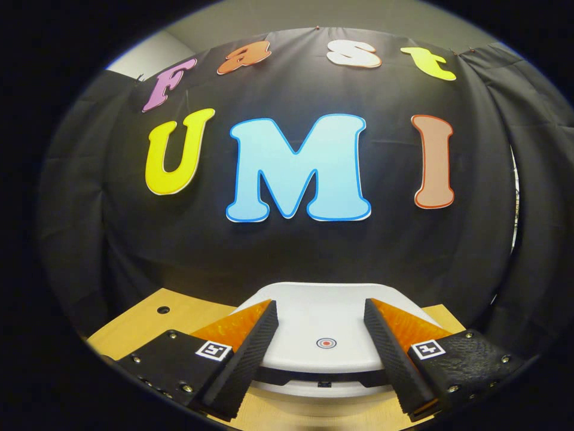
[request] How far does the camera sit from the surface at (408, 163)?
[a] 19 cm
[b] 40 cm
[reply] b
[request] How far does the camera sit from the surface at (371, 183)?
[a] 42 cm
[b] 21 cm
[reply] a
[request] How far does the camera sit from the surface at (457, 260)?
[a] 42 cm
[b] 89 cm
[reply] a
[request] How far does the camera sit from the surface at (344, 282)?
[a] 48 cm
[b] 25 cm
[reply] a
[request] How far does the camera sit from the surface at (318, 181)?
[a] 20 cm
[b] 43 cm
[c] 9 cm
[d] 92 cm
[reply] b
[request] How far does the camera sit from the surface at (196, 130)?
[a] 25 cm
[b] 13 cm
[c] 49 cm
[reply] c
